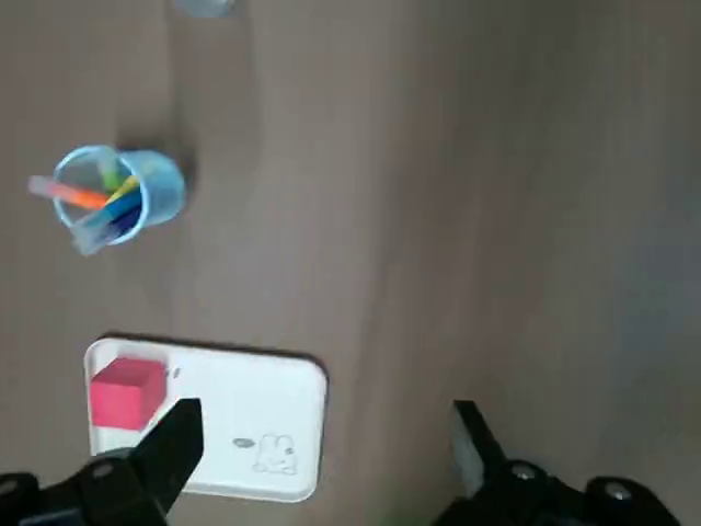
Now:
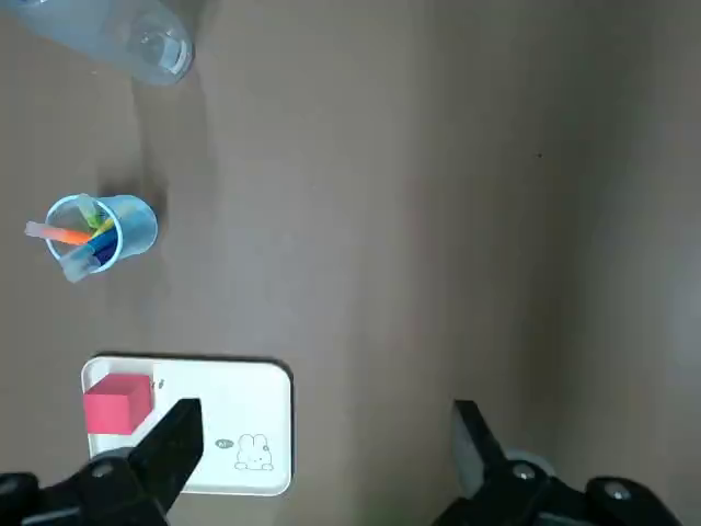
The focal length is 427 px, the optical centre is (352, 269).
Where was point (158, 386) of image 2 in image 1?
[172, 376]
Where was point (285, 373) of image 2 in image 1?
[319, 370]
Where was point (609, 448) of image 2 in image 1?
[670, 476]
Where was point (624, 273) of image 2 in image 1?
out of view
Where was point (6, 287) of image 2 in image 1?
[1, 251]
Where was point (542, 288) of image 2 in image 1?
[621, 296]
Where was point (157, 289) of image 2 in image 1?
[179, 266]
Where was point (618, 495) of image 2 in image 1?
on the gripper
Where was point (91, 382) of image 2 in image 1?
[97, 368]
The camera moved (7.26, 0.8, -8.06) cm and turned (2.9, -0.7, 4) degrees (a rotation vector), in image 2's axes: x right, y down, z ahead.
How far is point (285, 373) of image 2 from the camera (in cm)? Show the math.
In image 1: (319, 370)
Lens distortion: small
Corrected for the turn = (319, 370) rotated by (-2.9, 0.7, -4) degrees = (332, 395)
Parallax in x = 332 - 285 = 47 px
Pixels from centre = 332 - 352 = -20 px
Depth = (focal length · move right - pixels from centre · move ahead) / parallax = (427 · 7.26 - (-20) · (-8.06)) / 47 = (3100.02 - 161.2) / 47 = 2938.82 / 47 = 62.5 cm
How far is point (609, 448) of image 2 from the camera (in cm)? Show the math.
In image 1: (670, 476)
Lens distortion: small
Corrected for the turn = (670, 476) rotated by (-2.9, 0.7, -4) degrees = (701, 482)
Parallax in x = 701 - 609 = 92 px
Pixels from centre = 701 - 352 = 349 px
Depth = (focal length · move right - pixels from centre · move ahead) / parallax = (427 · 7.26 - 349 · (-8.06)) / 92 = (3100.02 - (-2812.94)) / 92 = 5912.96 / 92 = 64.3 cm
